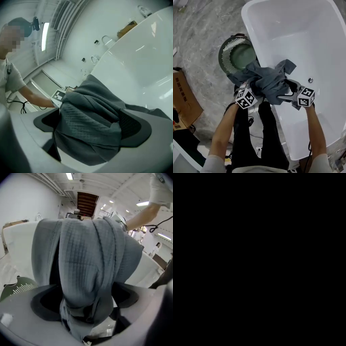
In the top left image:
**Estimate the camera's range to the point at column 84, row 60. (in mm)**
2525 mm

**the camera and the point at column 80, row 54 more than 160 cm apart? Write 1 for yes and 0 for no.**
1

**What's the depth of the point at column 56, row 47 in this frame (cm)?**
207.5 cm

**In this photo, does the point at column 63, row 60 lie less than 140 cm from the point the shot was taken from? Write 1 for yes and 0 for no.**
0

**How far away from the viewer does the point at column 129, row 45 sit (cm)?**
24.0 cm

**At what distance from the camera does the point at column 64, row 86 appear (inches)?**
102.3 in

